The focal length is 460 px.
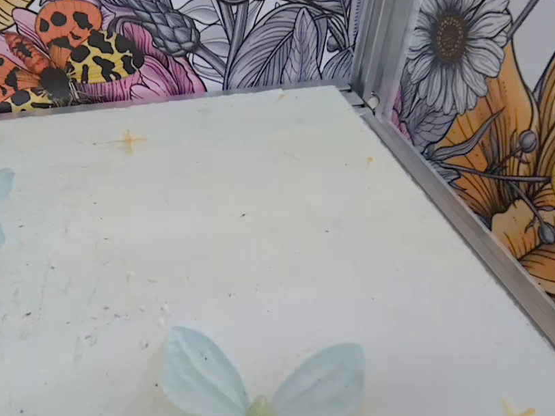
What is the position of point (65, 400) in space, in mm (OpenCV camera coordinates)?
(-101, 86, 207)

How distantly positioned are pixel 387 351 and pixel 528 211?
19.5 cm

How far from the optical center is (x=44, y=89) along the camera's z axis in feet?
1.327

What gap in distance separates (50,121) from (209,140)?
0.131 metres

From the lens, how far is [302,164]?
357 millimetres

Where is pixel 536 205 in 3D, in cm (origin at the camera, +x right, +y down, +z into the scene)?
(19.4, -0.1, 36.3)

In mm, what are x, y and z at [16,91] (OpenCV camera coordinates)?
(-234, -96, 397)

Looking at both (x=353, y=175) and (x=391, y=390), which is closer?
(x=391, y=390)

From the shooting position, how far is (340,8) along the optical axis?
463mm

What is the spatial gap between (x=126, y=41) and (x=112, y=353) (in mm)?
279

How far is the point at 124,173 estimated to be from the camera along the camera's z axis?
0.330 metres

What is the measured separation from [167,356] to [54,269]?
0.091 metres

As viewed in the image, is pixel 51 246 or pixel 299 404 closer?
pixel 299 404

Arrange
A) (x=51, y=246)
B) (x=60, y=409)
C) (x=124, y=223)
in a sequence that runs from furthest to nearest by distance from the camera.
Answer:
(x=124, y=223)
(x=51, y=246)
(x=60, y=409)

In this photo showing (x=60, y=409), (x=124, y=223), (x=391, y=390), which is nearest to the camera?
(x=60, y=409)

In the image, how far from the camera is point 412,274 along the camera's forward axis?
0.288 meters

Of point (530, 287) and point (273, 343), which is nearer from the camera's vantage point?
point (273, 343)

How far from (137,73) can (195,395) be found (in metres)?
0.304

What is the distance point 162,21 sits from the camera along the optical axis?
406 mm

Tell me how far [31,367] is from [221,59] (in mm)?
317

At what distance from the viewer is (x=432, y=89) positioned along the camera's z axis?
456mm

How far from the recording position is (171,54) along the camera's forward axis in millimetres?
426

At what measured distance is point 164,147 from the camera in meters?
0.356
